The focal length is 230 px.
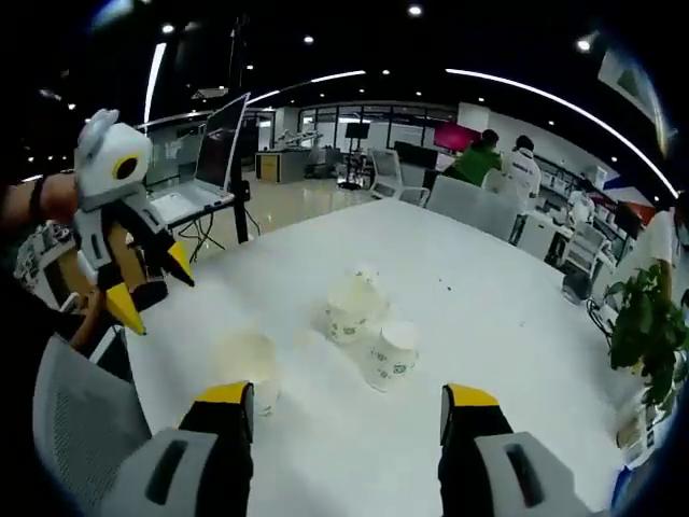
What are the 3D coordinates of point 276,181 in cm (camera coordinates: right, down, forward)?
(-147.1, -199.3, 426.7)

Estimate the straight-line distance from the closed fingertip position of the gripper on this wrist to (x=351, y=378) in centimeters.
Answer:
18.3

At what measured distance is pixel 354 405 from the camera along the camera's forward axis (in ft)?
0.839

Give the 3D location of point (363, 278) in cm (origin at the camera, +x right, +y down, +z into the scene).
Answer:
(2.9, 0.3, 38.5)

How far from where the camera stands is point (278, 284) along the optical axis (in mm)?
452

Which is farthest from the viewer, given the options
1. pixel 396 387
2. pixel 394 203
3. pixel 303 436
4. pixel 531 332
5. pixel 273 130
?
pixel 273 130

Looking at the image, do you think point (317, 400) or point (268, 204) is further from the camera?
point (268, 204)

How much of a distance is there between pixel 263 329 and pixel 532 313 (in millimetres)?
621

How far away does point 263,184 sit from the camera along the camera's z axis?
4.244 meters

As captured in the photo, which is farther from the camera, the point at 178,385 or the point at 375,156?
the point at 375,156

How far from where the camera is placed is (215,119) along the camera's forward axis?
455mm

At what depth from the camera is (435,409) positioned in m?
0.250

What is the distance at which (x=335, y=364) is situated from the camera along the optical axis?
308 millimetres

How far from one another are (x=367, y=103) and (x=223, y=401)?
606.0 centimetres

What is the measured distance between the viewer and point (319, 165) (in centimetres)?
463.3

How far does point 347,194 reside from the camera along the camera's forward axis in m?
3.769

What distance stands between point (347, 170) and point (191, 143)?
3.762 m

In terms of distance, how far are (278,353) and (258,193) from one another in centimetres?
395.1

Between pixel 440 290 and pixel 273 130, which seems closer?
pixel 440 290

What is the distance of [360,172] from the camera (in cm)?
447.9

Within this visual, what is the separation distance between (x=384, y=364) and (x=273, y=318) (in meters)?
0.210

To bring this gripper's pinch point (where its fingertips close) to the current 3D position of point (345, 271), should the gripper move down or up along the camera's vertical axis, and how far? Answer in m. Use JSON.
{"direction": "up", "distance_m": 0.066}

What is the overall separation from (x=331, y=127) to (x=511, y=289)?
573.9 centimetres

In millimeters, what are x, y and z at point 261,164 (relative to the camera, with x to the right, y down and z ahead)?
(-1896, -2499, 4314)

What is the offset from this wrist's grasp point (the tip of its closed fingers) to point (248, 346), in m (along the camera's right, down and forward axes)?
(-0.110, 0.015, 0.076)

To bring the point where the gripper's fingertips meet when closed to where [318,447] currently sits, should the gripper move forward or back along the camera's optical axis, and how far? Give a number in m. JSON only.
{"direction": "forward", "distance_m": 0.076}

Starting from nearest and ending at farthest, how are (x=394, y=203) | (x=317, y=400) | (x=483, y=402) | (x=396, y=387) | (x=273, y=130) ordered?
(x=483, y=402)
(x=317, y=400)
(x=396, y=387)
(x=394, y=203)
(x=273, y=130)
